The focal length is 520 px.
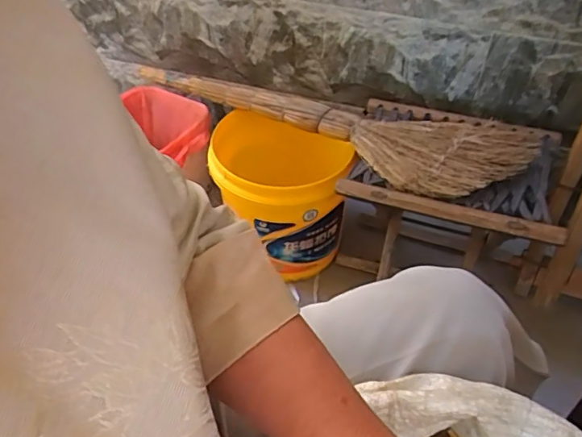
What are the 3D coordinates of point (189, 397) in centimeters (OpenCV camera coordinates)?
(-2.9, 5.2, 14.8)

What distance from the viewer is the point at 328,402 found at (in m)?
0.26

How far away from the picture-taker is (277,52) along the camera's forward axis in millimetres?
1053

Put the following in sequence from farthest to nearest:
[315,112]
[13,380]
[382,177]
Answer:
1. [315,112]
2. [382,177]
3. [13,380]

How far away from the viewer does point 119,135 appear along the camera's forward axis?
166mm

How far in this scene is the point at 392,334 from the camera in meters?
0.44

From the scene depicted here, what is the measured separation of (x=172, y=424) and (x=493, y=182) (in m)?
0.71

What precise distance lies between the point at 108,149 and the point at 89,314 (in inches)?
2.02

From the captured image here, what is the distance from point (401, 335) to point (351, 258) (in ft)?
1.98

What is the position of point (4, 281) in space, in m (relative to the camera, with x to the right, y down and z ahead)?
(-0.075, 0.017, 0.135)

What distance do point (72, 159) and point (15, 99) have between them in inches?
0.89

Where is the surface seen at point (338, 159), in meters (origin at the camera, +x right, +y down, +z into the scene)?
(0.096, -0.119, 1.034)

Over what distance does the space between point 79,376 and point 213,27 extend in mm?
1026

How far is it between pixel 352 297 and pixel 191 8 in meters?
0.81

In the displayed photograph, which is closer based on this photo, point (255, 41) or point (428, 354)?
point (428, 354)

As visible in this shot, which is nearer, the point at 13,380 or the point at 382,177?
the point at 13,380

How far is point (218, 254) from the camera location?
0.30m

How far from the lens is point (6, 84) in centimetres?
14.9

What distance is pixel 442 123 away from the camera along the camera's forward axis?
858mm

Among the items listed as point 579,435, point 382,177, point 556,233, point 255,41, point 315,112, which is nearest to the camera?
point 579,435

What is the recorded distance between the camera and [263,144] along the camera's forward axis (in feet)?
3.60

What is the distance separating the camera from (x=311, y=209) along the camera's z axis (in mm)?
864

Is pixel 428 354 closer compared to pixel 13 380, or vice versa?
pixel 13 380
